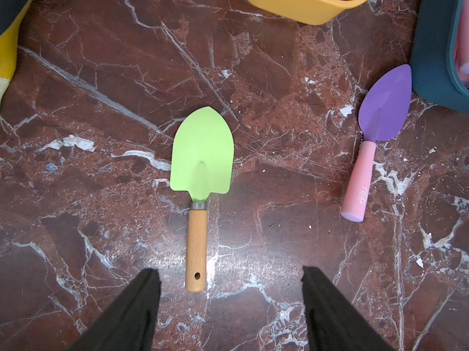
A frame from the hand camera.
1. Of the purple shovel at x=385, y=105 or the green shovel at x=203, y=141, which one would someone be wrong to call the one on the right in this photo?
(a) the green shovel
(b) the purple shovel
(a) the green shovel
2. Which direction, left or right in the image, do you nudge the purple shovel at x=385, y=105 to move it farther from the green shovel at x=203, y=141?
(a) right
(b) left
(a) right
